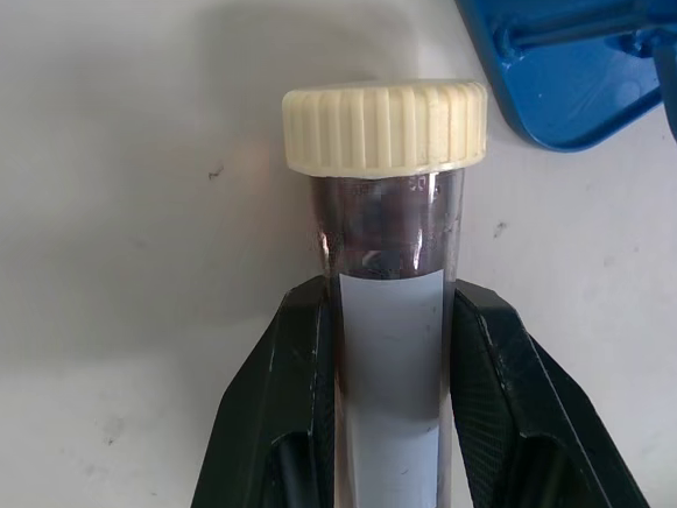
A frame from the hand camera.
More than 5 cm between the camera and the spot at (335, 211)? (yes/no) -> Yes.
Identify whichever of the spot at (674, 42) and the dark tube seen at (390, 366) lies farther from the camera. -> The dark tube seen at (390, 366).
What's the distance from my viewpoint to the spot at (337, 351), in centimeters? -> About 8.9 cm.
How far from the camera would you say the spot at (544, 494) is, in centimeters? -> About 6.0 cm.
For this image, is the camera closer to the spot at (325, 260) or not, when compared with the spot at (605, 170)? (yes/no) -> Yes.
